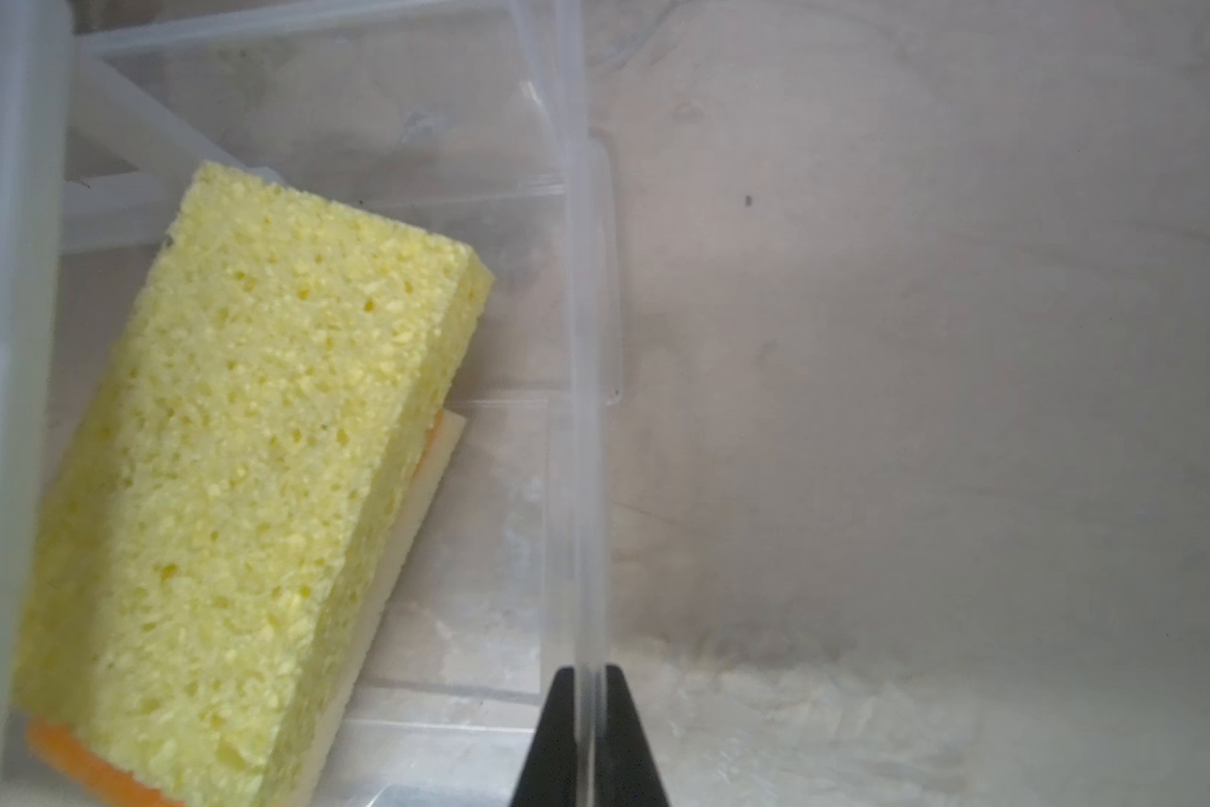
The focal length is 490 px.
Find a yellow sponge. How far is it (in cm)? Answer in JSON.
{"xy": [226, 494], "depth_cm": 10.7}
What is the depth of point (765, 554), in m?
0.13
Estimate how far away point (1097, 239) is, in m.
0.13
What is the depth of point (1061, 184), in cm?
13.5
